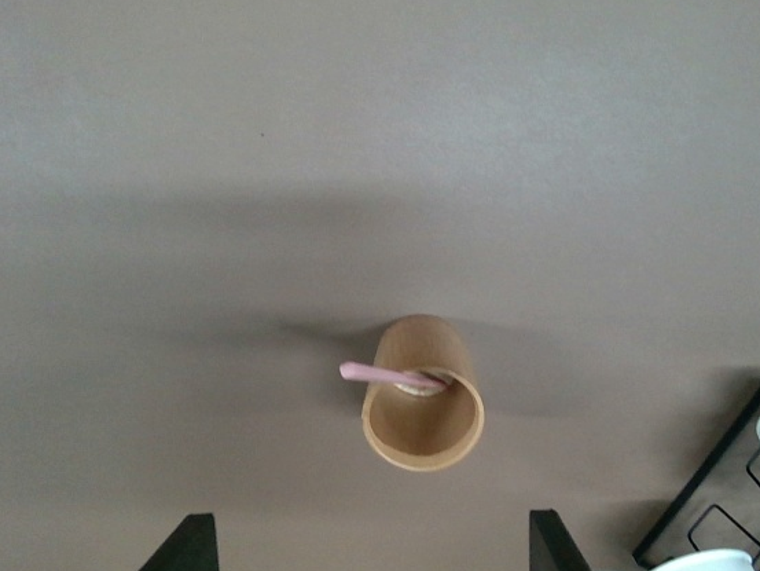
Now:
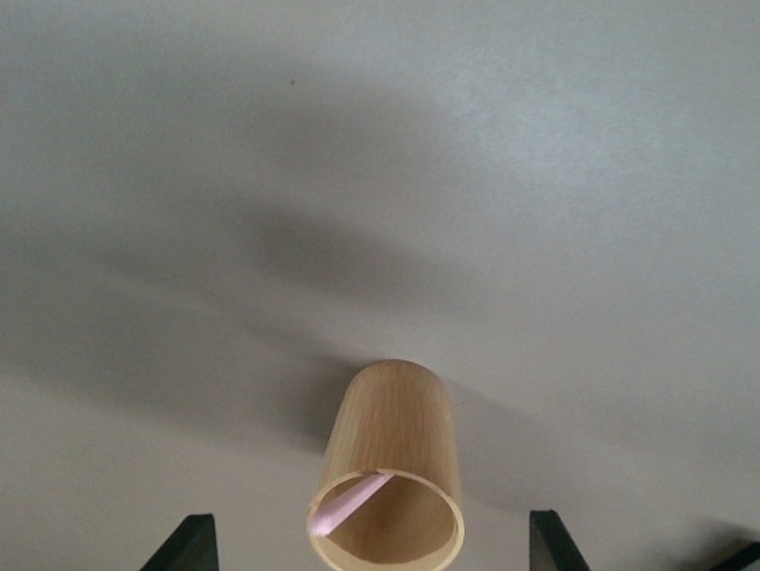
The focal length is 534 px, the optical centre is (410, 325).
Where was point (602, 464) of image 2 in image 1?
[604, 349]
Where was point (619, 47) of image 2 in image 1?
[481, 26]
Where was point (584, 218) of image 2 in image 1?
[506, 156]
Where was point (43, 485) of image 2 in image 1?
[173, 512]
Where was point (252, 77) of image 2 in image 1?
[234, 143]
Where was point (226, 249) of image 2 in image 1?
[254, 273]
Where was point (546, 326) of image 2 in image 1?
[511, 250]
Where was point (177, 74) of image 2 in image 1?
[184, 160]
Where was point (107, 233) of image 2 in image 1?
[168, 291]
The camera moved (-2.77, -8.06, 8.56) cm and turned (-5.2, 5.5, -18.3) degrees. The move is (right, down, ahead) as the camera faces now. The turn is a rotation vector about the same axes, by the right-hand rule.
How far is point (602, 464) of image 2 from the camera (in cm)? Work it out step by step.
In image 1: (604, 349)
Lens distortion: small
With the camera's turn undone = (604, 349) rotated by (5.2, -5.5, 18.3) degrees = (539, 351)
Parallax in y = 351 - 464 = -113 px
Pixels from centre = 351 - 325 = 26 px
Depth = (focal length * move down - pixels from centre * move ahead) / parallax = (534 * (-8.06) - 26 * 8.56) / (-113) = (-4304.04 - 222.56) / (-113) = -4526.6 / (-113) = 40.1 cm
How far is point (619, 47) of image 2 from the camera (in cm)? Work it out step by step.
In image 1: (481, 26)
Lens distortion: small
With the camera's turn undone = (481, 26) rotated by (5.2, -5.5, 18.3) degrees = (534, -3)
Parallax in x = 534 - 619 = -85 px
Pixels from centre = 534 - 410 = 124 px
Depth = (focal length * move right - pixels from centre * move ahead) / parallax = (534 * (-2.77) - 124 * 8.56) / (-85) = (-1479.18 - 1061.44) / (-85) = -2540.62 / (-85) = 29.9 cm
